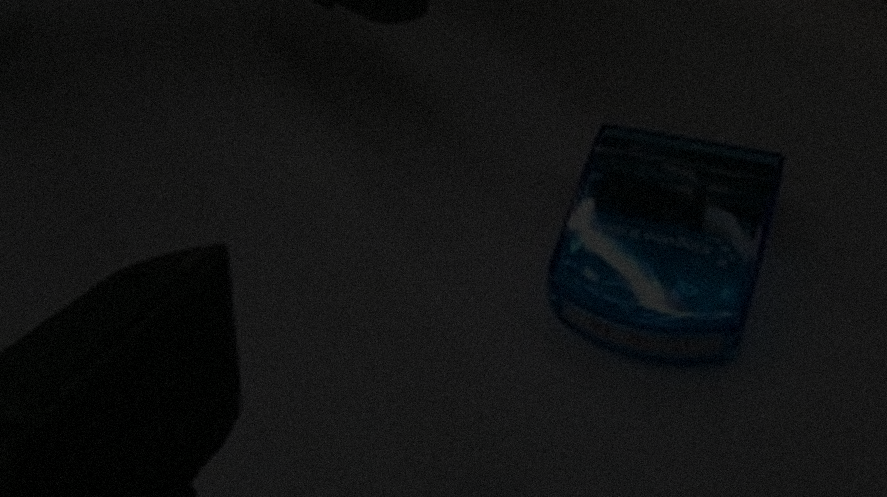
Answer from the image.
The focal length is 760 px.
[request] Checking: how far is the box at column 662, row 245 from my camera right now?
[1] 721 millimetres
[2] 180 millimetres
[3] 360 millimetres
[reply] 2
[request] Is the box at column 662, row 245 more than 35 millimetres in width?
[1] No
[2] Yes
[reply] 2
